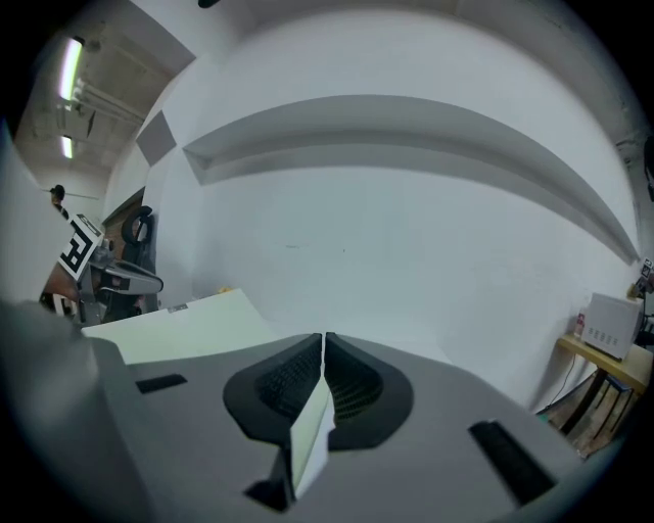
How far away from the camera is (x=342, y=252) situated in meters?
0.49

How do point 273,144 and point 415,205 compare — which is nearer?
point 415,205

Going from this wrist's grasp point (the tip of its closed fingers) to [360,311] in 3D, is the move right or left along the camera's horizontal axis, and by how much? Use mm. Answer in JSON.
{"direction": "right", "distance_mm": 111}

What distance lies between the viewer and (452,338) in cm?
40.9

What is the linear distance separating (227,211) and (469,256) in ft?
3.08

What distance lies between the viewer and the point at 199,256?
0.64m

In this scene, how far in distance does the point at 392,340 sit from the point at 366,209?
0.44 m

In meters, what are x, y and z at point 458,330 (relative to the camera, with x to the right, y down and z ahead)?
(0.443, 0.246, 0.405)

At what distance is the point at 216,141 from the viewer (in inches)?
19.46

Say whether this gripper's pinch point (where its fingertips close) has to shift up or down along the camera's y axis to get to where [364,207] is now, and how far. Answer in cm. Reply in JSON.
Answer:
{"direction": "up", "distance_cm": 21.3}

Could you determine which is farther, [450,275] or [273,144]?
[273,144]

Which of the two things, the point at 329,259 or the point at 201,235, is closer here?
the point at 329,259

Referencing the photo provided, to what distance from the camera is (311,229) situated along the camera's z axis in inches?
19.99

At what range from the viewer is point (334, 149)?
484mm

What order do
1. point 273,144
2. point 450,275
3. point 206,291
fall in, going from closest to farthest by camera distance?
point 450,275, point 273,144, point 206,291

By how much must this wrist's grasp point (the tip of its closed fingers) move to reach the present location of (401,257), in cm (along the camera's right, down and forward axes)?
(23.1, -5.4, 34.1)

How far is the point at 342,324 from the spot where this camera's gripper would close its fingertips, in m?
0.42

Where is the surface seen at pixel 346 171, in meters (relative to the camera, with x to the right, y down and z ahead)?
(0.064, -0.294, 0.477)

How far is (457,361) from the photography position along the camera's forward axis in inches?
15.77

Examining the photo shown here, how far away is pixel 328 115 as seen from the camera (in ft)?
1.33

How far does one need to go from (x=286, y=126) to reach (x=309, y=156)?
0.15 metres

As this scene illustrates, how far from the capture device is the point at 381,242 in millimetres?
460

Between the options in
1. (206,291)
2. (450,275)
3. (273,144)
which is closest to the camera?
(450,275)

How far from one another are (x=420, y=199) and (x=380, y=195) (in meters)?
0.13

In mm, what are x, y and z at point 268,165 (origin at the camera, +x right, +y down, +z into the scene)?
(-239, -370, 543)

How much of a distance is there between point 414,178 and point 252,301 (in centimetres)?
73.5

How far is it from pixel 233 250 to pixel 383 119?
74.1 centimetres
